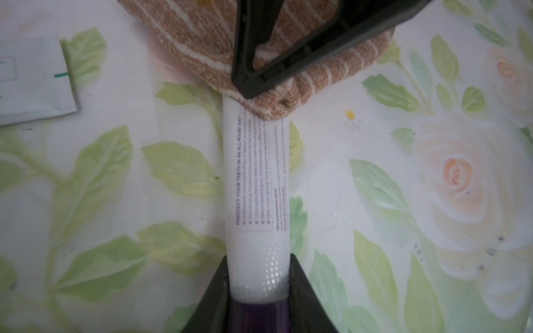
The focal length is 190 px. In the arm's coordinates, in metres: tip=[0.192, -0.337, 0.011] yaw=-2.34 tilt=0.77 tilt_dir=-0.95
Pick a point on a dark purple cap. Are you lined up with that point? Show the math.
Dark purple cap: at (256, 314)
Where the gripper would land if lowered straight down: (262, 267)
Error right in the picture ≈ -0.006 m
Error up in the picture ≈ -0.010 m
Picture right, in the arm's axes = (cos(yaw), sin(yaw)) = (cos(-2.34), sin(-2.34)) = (-0.696, -0.718)
Picture up, in the arm's axes = (-sin(yaw), cos(yaw)) = (0.718, -0.696)
Move = error right · picture right + error up · picture up = -0.006 · (-0.696, -0.718) + (-0.010) · (0.718, -0.696) = (-0.003, 0.011) m
New position = tip + move = (0.192, -0.337) + (-0.003, 0.011) = (0.189, -0.326) m
Length of the move = √((-0.003)² + 0.011²) = 0.011 m
Lined up (within 0.02 m)? 0.011 < 0.02, so yes
